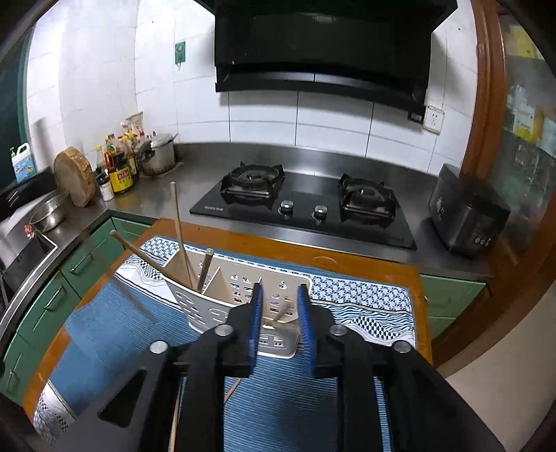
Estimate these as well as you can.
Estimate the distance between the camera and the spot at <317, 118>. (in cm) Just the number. 81.7
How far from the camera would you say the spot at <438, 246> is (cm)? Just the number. 56.8
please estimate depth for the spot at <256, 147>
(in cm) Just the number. 94.1
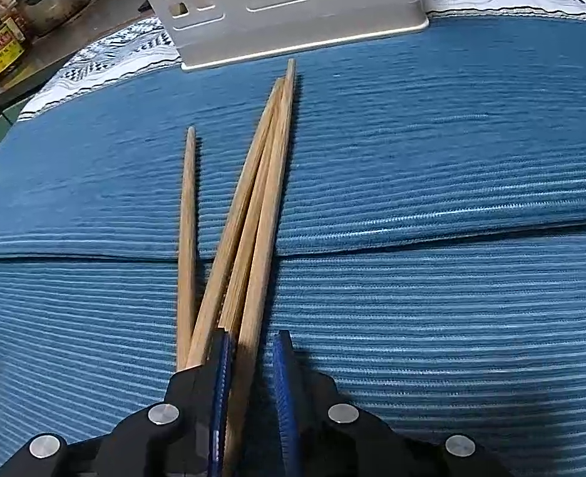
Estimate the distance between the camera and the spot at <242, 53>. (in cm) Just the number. 25.7
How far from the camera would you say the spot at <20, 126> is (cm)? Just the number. 35.0
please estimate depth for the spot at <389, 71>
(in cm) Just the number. 20.6
